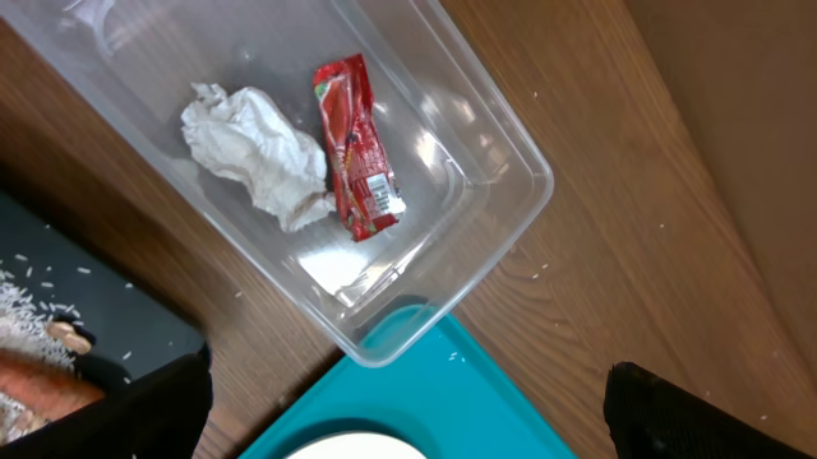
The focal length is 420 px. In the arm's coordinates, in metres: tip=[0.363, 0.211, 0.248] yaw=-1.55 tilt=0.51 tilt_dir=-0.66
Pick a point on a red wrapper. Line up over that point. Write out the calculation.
Red wrapper: pixel (367, 195)
Going straight down, the gripper lands at: (302, 250)
Error right in the picture ≈ 0.048 m
Error up in the picture ≈ 0.045 m
Picture right, in the arm's axes = (cos(yaw), sin(yaw)) = (cos(-1.55), sin(-1.55)) = (0.021, -1.000)
Picture up, in the arm's axes = (-sin(yaw), cos(yaw)) = (1.000, 0.021)
Move = error right * picture right + error up * picture up = 0.048 * (0.021, -1.000) + 0.045 * (1.000, 0.021) = (0.046, -0.047) m
Goal = tip + move = (0.363, 0.211) + (0.046, -0.047) = (0.409, 0.164) m
Distance to move = sqrt(0.046^2 + (-0.047)^2) = 0.066 m
Lined up to begin with (within 0.02 m)? 0.066 >= 0.02, so no
